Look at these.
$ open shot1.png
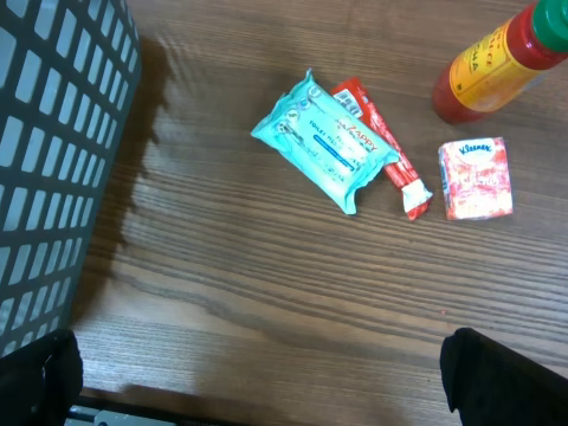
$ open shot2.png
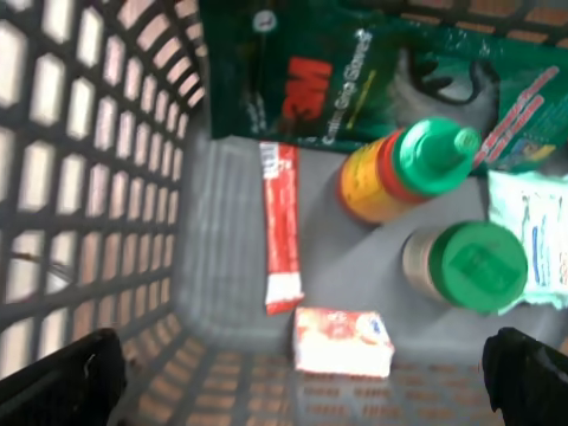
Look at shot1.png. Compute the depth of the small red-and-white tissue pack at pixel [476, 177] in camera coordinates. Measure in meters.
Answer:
0.355 metres.
